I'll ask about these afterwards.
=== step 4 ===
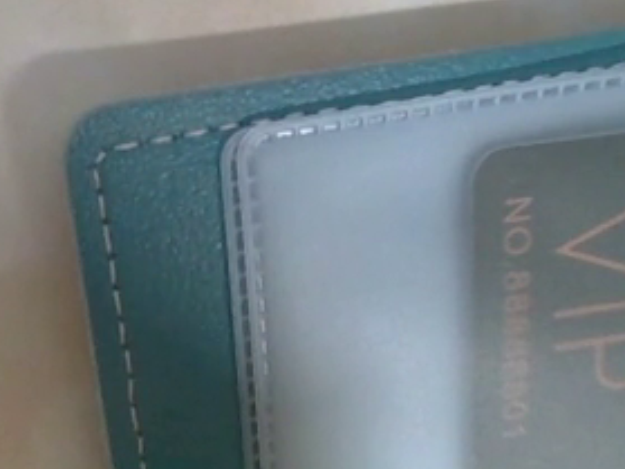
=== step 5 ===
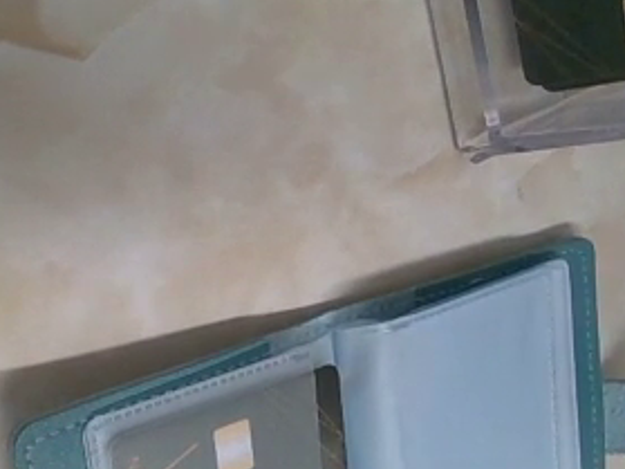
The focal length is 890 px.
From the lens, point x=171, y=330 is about 7 inches away.
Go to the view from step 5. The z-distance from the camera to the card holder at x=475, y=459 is 8 inches.
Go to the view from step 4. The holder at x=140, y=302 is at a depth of 3 inches.
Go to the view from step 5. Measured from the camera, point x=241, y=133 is 7 inches away.
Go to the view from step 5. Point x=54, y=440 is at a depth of 6 inches.
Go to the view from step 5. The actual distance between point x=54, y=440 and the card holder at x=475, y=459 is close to 4 inches.
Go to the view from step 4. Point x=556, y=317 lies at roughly 4 inches from the camera.
